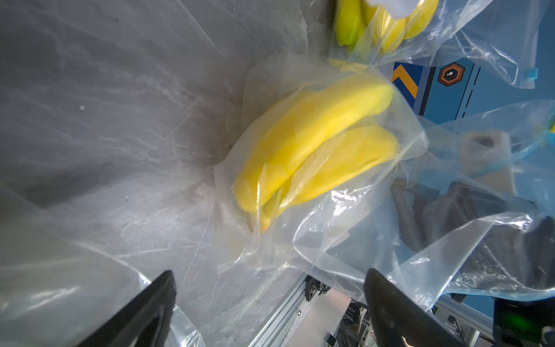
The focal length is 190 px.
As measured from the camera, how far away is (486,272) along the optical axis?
0.546 ft

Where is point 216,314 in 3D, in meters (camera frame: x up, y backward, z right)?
(-0.150, -0.216, -0.062)

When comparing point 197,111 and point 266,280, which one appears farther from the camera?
point 266,280

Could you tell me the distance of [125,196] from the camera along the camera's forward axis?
0.12 metres

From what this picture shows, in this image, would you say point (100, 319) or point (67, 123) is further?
point (100, 319)

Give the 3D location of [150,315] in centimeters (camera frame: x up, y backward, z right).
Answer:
(-5.2, -7.4, -4.6)

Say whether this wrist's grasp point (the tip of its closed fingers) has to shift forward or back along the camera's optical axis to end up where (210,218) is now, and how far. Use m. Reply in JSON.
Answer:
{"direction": "forward", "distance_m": 0.080}

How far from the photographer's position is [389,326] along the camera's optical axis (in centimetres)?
8.2

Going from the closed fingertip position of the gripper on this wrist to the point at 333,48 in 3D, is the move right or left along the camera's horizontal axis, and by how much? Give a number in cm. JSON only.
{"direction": "right", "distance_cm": 7.8}

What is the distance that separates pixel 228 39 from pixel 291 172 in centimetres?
10.5

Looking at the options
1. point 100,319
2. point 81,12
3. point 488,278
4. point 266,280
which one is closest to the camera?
point 81,12

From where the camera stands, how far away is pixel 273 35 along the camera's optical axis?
17.5 cm

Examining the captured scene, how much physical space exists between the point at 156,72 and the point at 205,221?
4.44 inches

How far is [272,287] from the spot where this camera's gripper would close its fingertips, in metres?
0.24

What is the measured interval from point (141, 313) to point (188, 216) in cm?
9.4

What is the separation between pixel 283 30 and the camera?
0.598ft

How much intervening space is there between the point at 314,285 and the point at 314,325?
21.8 cm

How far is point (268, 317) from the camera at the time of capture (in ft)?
1.04

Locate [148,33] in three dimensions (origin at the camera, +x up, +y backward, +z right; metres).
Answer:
(0.072, -0.110, -0.070)

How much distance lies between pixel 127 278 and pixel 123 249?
0.075 feet

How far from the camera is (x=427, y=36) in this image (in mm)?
246

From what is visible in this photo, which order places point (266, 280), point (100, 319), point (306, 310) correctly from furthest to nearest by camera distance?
1. point (306, 310)
2. point (266, 280)
3. point (100, 319)

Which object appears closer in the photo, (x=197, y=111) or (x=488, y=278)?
(x=197, y=111)

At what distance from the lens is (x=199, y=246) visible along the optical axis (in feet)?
0.57

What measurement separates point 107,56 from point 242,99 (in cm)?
9.1

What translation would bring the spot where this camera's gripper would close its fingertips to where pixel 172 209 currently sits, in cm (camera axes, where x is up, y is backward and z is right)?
(2.3, -5.2, -7.5)

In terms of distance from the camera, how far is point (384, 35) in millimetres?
206
